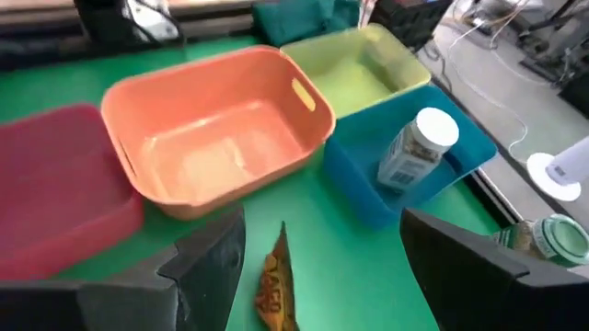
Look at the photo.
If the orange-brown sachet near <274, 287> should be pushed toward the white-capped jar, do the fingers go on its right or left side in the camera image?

left

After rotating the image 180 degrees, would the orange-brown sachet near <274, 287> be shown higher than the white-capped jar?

yes

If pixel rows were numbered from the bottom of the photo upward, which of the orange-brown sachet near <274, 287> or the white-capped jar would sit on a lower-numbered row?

the orange-brown sachet

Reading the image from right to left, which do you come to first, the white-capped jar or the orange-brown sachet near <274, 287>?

the white-capped jar

